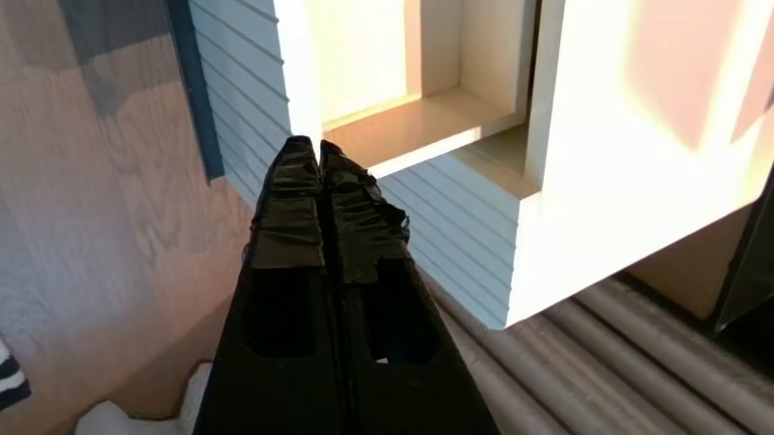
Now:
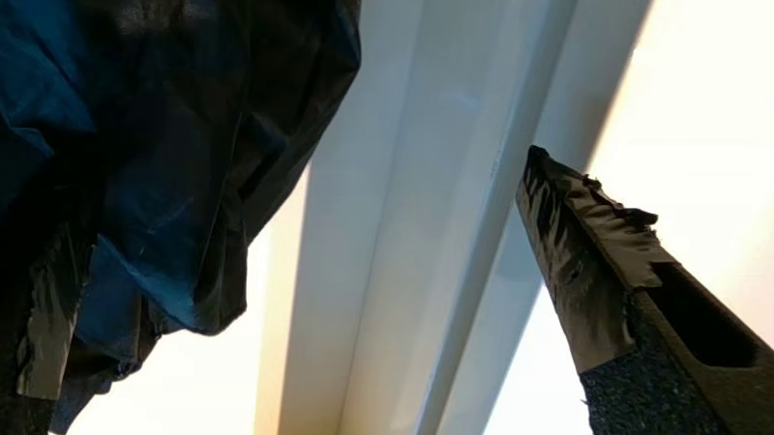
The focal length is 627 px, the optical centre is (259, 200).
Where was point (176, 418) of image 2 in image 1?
[355, 72]
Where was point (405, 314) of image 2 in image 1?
out of view
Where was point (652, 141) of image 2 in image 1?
out of view
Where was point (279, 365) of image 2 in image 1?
[413, 18]
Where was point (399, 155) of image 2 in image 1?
out of view
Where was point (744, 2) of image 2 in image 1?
out of view
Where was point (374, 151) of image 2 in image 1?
out of view
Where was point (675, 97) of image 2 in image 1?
out of view
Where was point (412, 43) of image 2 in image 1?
out of view
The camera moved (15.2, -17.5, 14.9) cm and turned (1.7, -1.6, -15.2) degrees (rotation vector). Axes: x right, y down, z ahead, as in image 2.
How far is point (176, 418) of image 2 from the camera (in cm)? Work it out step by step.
In image 1: (355, 72)
Lens distortion: small
Without the rotation = (355, 72) rotated by (-1.7, 1.6, 15.2) degrees = (400, 122)
Disparity in y = 122 - 418 = -296 px
Pixels from centre = 122 - 200 = -78 px
Depth = (focal length × move down - pixels from centre × move ahead) / disparity = (627 × (-17.5) - (-78) × 14.9) / (-296) = (-10972.5 - (-1162.2)) / (-296) = -9810.3 / (-296) = 33.1 cm
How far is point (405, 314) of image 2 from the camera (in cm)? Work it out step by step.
In image 1: out of view, so can't triangulate
Depth ≈ 27.0 cm
